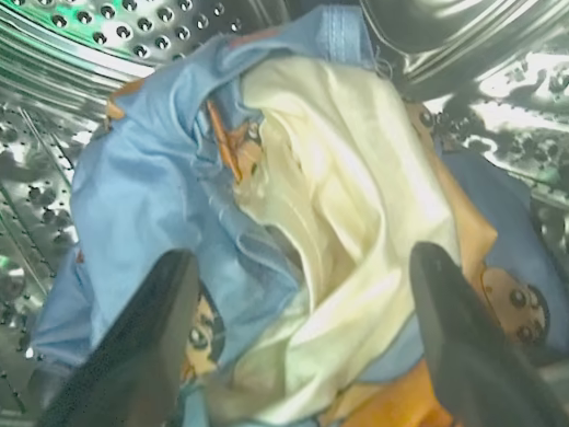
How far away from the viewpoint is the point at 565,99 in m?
0.29

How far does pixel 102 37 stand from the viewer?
0.36 m

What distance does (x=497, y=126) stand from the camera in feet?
1.06

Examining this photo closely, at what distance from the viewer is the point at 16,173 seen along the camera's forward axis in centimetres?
32.4

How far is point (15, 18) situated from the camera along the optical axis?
34.4 cm

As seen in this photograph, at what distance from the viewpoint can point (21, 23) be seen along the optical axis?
346mm

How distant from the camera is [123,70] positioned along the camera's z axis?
372mm

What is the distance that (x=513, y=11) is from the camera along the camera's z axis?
31.7 cm

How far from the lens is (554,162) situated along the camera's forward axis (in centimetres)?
28.6
